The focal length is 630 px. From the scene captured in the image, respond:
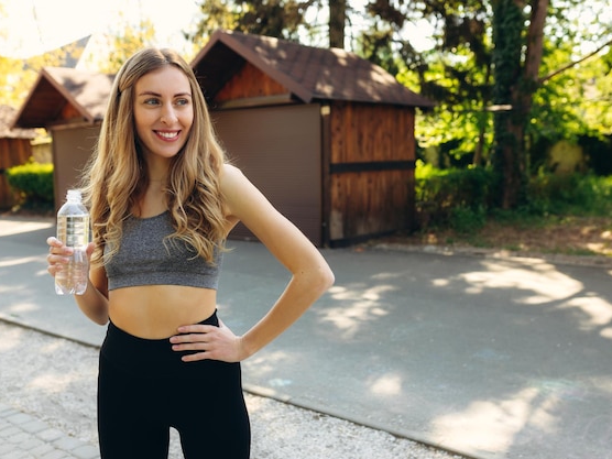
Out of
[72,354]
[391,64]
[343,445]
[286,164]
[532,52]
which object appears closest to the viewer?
[343,445]

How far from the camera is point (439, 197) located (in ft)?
44.1

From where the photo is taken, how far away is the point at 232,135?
13.5 meters

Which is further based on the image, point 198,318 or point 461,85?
point 461,85

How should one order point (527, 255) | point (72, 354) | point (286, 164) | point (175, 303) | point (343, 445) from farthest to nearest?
point (286, 164) → point (527, 255) → point (72, 354) → point (343, 445) → point (175, 303)

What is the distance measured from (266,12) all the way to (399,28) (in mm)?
3746

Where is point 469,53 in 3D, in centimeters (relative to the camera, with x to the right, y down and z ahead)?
(473, -509, 1830)

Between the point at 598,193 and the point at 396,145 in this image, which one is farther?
the point at 598,193

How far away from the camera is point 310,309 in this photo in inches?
282

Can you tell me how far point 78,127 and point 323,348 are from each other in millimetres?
13211

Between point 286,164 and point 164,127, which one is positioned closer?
point 164,127

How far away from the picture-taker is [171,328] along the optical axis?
75.9 inches

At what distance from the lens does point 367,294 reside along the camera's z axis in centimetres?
790

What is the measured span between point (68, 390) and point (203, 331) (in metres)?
3.36

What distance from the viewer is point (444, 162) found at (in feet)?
81.8

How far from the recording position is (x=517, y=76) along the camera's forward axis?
49.8ft

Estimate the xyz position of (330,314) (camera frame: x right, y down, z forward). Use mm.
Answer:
(273, 932, 6974)

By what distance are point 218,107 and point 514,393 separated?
10345 mm

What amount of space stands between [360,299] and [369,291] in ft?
1.64

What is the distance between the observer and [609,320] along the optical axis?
6442 mm

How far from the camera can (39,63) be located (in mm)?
30832

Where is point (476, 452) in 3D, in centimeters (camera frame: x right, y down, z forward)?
(96, 126, 356)

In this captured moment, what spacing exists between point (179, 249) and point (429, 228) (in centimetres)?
1158
